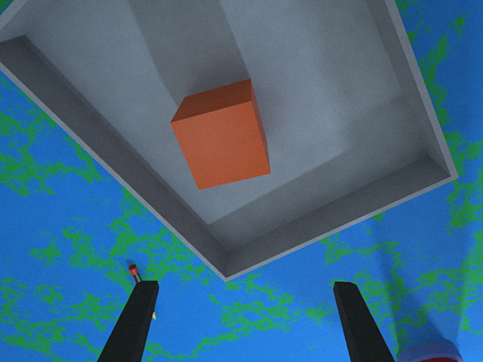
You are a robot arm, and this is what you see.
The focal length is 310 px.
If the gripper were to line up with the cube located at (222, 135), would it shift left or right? left
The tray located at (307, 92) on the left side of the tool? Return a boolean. false
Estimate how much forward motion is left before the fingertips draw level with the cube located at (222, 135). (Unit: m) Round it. 0.13m
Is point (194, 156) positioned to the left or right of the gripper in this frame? left
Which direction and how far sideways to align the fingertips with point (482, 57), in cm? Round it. right 19cm
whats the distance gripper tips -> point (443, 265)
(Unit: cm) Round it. 36cm
